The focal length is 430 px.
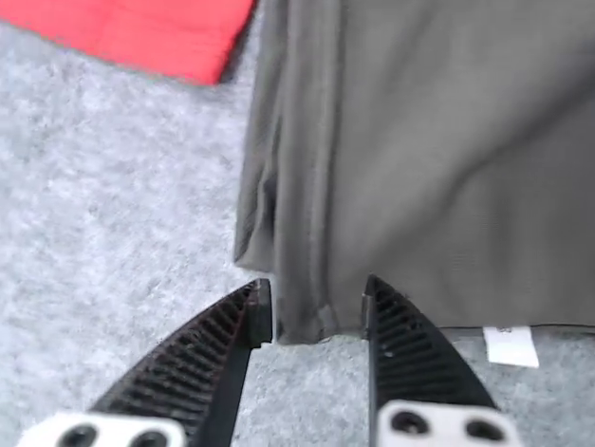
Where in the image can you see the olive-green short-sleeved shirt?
(451,165)

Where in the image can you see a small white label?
(511, 345)

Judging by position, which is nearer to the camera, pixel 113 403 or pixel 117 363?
pixel 113 403

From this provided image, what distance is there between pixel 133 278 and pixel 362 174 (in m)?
0.095

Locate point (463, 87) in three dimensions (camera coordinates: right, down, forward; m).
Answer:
(0.055, -0.045, 0.146)

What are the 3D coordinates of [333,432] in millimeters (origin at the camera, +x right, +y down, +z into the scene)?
(14, 80, 168)

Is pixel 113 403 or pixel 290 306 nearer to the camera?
pixel 113 403

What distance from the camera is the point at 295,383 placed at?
0.544 ft

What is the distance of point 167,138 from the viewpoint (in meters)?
0.157

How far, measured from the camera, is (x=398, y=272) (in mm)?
153

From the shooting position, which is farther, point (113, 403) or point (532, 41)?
point (532, 41)

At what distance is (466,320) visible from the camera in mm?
155

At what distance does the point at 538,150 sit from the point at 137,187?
0.141 metres

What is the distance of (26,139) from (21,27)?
0.133ft

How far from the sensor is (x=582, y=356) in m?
0.157

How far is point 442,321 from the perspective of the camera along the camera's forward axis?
0.155 m

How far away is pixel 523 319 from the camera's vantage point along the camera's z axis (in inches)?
6.05

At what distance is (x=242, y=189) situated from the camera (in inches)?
6.13

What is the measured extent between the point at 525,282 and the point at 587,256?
0.022m
